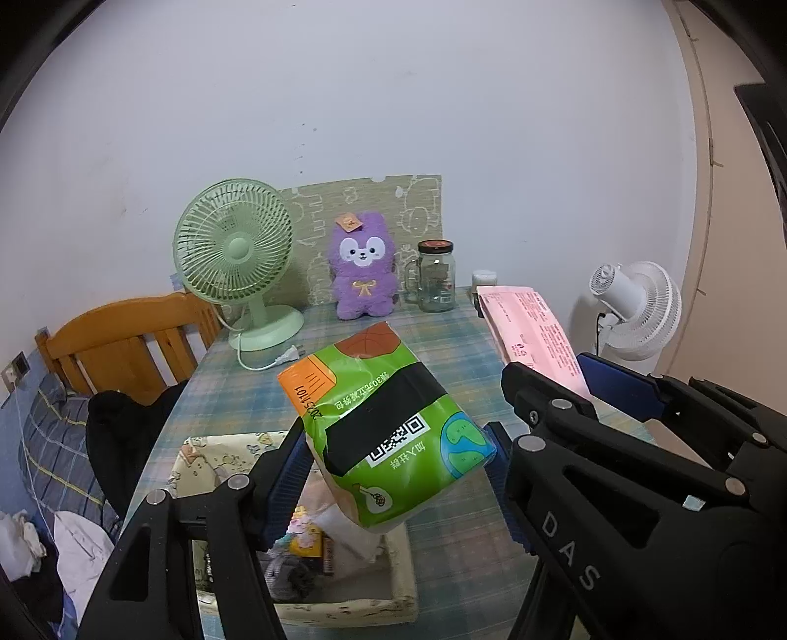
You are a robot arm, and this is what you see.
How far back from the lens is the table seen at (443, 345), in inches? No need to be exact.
20
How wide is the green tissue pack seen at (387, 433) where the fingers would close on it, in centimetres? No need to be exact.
5
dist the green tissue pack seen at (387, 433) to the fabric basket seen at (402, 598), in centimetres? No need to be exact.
11
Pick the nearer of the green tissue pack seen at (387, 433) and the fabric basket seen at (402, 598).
green tissue pack
